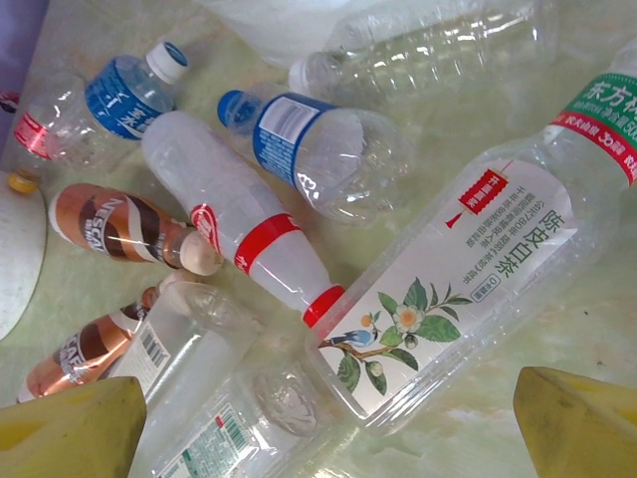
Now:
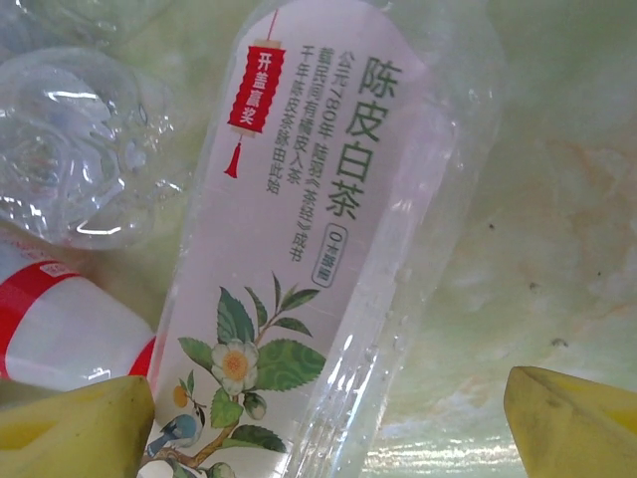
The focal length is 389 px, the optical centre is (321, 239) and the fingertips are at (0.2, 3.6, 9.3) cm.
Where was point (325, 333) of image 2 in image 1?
[466, 323]
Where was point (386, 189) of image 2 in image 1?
[530, 271]
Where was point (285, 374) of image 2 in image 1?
[435, 333]
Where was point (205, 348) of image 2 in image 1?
[394, 303]
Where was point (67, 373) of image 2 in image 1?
[281, 283]
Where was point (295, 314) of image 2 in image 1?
[453, 307]
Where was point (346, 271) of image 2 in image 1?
[490, 299]
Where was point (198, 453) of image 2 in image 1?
[365, 352]
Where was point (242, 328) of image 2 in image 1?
[420, 302]
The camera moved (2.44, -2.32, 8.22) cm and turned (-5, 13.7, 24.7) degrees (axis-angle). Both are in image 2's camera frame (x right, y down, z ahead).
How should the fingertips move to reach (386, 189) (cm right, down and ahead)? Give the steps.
Same point in image 1: (530, 271)
Lens distortion: small
Without the rotation = (530, 271) rotated by (5, -13.7, -24.7) degrees = (413, 173)
Disparity in x = 413 − 386 = 27 px
Pixels from centre = 413 − 321 = 92 px
Depth = (focal length × move right − pixels from centre × move ahead) ÷ disparity = (389 × 2.44 − 92 × 8.22) ÷ 27 = (949.16 − 756.24) ÷ 27 = 192.92 ÷ 27 = 7.1 cm
Right of the camera = (x − centre x) × depth ÷ focal length = (386 − 321) × 7.1 ÷ 389 = 1.2 cm
Down from the camera = (y − centre y) × depth ÷ focal length = (189 − 239) × 7.1 ÷ 389 = -0.9 cm
Offset = (right, down, depth) − fingertips = (1.2, -0.9, 7.1) − (0.2, 3.6, 9.3) = (1.0, -4.5, -2.2) cm
Between the fingers? no
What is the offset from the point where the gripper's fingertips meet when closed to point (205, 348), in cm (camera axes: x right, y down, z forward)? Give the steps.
Same point in image 1: (394, 303)
Lens distortion: small
Without the rotation = (394, 303) rotated by (5, -13.7, -24.7) degrees = (315, 253)
Disparity in x = 315 − 205 = 110 px
Pixels from centre = 315 − 321 = -6 px
Depth = (focal length × move right − pixels from centre × move ahead) ÷ disparity = (389 × 2.44 − (-6) × 8.22) ÷ 110 = (949.16 − (-49.32)) ÷ 110 = 998.48 ÷ 110 = 9.1 cm
Right of the camera = (x − centre x) × depth ÷ focal length = (205 − 321) × 9.1 ÷ 389 = -2.7 cm
Down from the camera = (y − centre y) × depth ÷ focal length = (348 − 239) × 9.1 ÷ 389 = 2.5 cm
Offset = (right, down, depth) − fingertips = (-2.7, 2.5, 9.1) − (0.2, 3.6, 9.3) = (-2.9, -1.1, -0.2) cm
Between the fingers? maybe
